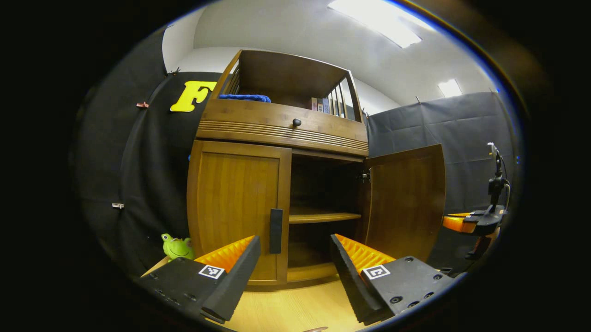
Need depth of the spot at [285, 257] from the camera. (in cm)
34.9 cm
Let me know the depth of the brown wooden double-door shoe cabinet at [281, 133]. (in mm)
403 mm
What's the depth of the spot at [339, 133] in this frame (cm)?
46.0 cm
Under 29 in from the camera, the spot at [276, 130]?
yes
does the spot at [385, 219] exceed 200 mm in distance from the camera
yes
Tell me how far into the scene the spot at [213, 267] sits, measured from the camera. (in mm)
66 mm
